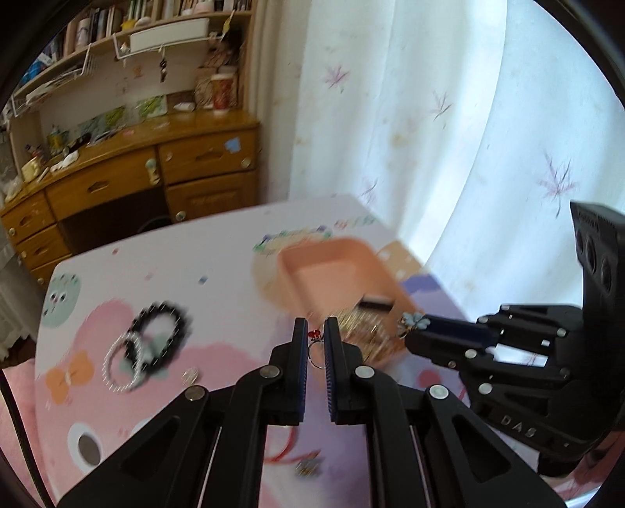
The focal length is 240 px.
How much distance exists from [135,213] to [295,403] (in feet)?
2.969

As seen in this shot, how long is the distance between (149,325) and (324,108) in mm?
485

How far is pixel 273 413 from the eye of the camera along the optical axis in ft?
0.216

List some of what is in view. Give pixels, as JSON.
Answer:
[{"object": "red stone", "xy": [314, 335]}, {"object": "black bead bracelet", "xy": [172, 313]}, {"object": "pale bead bracelet", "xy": [117, 367]}]

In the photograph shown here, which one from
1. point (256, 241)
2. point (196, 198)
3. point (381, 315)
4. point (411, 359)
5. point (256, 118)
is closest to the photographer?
point (411, 359)

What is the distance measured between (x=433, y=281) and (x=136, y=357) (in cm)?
43.2

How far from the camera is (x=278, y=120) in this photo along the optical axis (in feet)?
1.834

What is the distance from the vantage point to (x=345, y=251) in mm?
347

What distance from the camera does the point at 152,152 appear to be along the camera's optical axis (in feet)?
1.877

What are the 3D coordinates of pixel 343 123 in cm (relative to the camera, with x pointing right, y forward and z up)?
(6.8, 44.2, 29.9)

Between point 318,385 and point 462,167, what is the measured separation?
373 millimetres

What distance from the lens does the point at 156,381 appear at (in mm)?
201

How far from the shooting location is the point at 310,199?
476 mm

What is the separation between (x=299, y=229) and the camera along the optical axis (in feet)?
1.323

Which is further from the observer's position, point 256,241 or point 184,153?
point 184,153

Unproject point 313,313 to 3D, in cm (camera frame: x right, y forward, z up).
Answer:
(0.2, 28.8, -5.9)

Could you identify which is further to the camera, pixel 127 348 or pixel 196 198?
pixel 196 198

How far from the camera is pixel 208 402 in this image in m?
0.064
